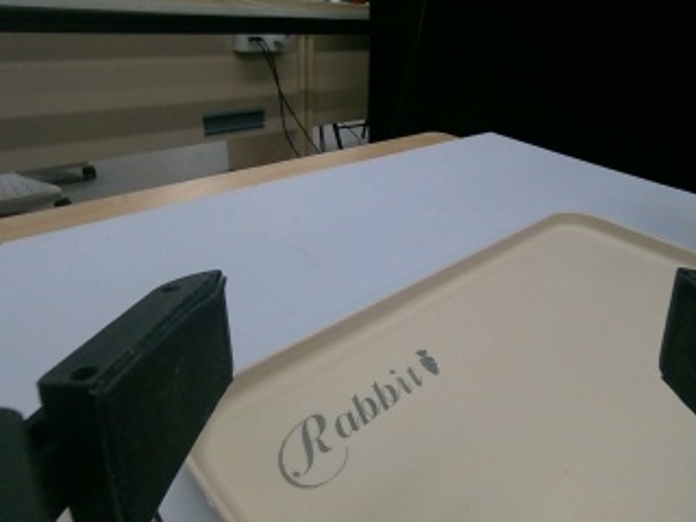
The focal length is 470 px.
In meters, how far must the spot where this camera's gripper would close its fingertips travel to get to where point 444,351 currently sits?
0.16

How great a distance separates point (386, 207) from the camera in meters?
0.43

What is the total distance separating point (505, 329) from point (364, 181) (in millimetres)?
257

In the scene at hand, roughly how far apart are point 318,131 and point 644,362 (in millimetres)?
1610

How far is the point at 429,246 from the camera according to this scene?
1.215 ft

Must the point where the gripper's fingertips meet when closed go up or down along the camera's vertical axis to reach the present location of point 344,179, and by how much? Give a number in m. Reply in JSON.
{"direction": "up", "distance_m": 0.092}

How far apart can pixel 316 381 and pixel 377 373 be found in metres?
0.03

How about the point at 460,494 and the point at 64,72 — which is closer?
the point at 460,494

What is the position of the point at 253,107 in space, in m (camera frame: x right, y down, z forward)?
(-0.296, -0.488, 1.536)

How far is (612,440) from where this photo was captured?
0.684ft

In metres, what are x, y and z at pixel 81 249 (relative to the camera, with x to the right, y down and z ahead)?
(-0.185, -0.008, 0.349)

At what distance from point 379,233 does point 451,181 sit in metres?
0.16

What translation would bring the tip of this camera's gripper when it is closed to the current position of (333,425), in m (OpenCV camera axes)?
(-0.027, 0.067, 0.103)

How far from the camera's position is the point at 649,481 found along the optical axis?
0.19m

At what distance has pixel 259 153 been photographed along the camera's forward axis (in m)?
1.89

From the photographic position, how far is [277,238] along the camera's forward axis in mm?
376

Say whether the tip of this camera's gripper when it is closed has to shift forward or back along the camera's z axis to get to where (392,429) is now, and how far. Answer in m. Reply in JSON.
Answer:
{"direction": "forward", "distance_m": 0.102}

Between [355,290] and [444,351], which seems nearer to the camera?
[444,351]

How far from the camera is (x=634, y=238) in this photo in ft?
1.25

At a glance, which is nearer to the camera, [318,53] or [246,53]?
[246,53]

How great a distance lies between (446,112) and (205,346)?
4.522ft

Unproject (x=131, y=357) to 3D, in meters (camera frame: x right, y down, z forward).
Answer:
(-0.030, 0.013, 0.068)

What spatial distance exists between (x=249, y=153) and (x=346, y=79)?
20.42 inches

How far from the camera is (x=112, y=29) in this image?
95.0 cm

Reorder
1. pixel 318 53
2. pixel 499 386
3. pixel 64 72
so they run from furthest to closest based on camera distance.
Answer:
1. pixel 318 53
2. pixel 64 72
3. pixel 499 386

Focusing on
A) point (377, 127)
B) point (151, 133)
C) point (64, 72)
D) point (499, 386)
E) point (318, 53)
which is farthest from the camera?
point (377, 127)

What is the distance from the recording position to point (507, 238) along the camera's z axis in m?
0.36
